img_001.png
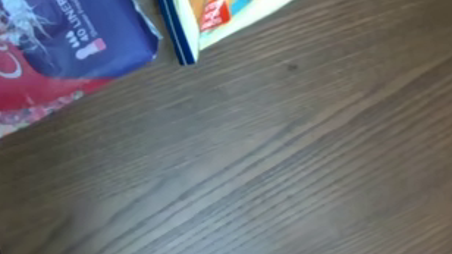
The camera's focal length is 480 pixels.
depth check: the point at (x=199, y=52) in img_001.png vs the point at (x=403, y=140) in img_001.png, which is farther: Between the point at (x=199, y=52) in img_001.png and the point at (x=403, y=140) in img_001.png, the more distant from the lens is the point at (x=403, y=140) in img_001.png.
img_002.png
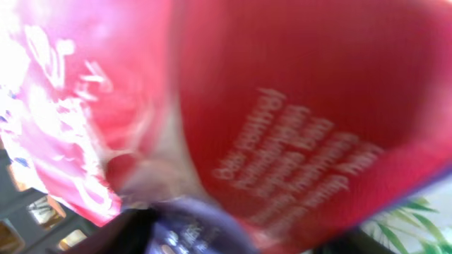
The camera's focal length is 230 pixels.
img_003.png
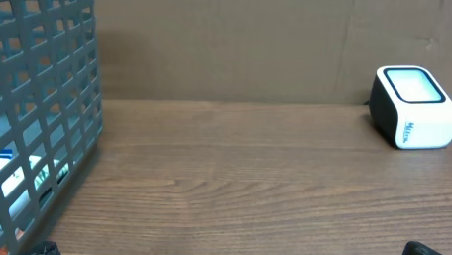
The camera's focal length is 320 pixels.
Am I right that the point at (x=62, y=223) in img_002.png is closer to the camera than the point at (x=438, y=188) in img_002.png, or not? No
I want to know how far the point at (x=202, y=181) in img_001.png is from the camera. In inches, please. The depth of the point at (x=202, y=181) in img_001.png is 14.3 inches.
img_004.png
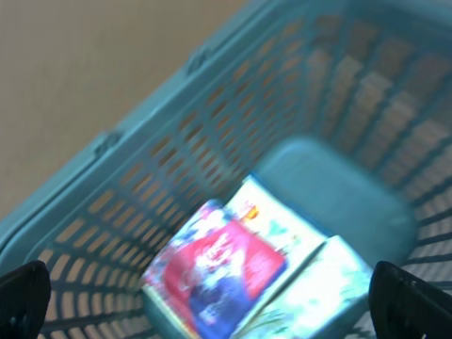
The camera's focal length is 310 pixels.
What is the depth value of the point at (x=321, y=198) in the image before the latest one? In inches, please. Relative to the camera, the point at (x=321, y=198) in the image before the latest one sits at a depth of 14.7 inches.
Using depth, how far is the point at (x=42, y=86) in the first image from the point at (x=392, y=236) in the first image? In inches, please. Straight-line distance, the point at (x=42, y=86) in the first image to the point at (x=392, y=236) in the first image: 12.5 inches.
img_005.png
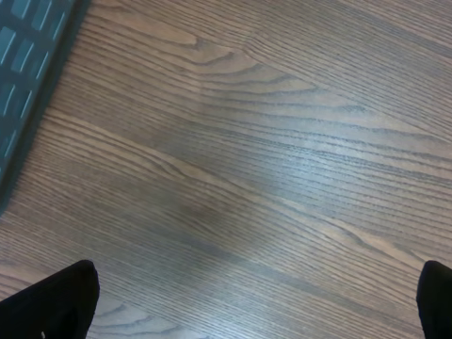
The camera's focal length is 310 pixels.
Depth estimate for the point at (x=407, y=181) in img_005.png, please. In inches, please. The camera's distance to the point at (x=407, y=181) in img_005.png comes out to 11.9 inches.
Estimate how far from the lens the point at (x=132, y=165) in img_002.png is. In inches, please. The point at (x=132, y=165) in img_002.png lies at roughly 2.6 inches from the camera.
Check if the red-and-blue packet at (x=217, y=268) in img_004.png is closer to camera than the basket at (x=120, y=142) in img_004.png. No
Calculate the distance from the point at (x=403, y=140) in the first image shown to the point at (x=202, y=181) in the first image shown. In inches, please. The distance of the point at (x=403, y=140) in the first image shown from the point at (x=202, y=181) in the first image shown is about 6.7 inches.
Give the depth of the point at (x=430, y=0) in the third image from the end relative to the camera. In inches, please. From the lens, the point at (x=430, y=0) in the third image from the end is about 20.9 inches away.
